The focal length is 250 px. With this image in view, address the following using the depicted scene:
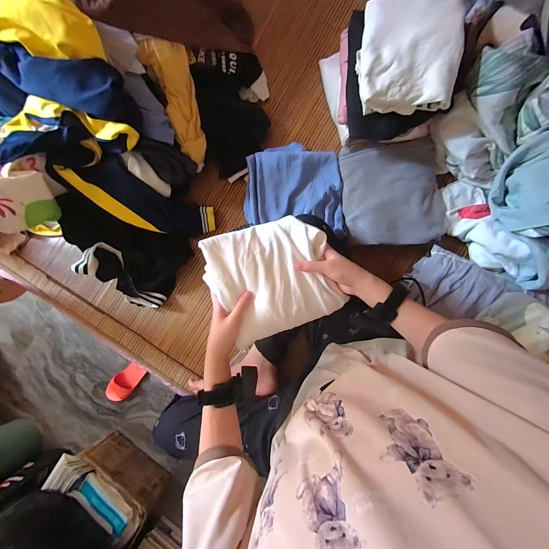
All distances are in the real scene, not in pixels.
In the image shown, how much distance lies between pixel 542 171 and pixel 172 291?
2.730ft

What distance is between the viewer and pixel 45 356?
1.13m

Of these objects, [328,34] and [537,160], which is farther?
[328,34]

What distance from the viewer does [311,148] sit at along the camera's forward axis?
67.5 centimetres

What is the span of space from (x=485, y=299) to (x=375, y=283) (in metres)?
0.29

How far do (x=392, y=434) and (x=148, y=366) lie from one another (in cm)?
62.9

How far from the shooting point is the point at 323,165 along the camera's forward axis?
24.98 inches

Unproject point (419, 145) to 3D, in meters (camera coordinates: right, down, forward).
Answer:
(0.347, -0.309, 0.606)

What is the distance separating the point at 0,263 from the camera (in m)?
0.71

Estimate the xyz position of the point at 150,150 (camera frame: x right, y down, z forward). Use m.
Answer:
(-0.292, -0.293, 0.597)

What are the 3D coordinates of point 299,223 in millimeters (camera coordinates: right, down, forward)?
(45, -93, 459)

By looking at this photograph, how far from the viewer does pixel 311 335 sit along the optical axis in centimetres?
58.7

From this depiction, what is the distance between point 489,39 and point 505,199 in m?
0.34

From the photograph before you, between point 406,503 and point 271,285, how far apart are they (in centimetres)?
30.8

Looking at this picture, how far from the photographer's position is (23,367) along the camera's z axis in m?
1.11

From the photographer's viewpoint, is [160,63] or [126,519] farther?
[126,519]

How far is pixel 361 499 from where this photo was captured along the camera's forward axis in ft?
0.68

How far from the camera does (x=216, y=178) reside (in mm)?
683

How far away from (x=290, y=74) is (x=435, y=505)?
2.867 ft

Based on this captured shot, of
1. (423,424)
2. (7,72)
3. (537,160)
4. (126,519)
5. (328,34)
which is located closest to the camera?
(423,424)

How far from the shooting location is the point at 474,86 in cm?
49.5

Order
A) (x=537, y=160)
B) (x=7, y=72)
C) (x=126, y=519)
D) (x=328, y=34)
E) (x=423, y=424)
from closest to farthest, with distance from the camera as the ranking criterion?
(x=423, y=424) < (x=537, y=160) < (x=7, y=72) < (x=328, y=34) < (x=126, y=519)

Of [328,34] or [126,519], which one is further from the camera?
[126,519]
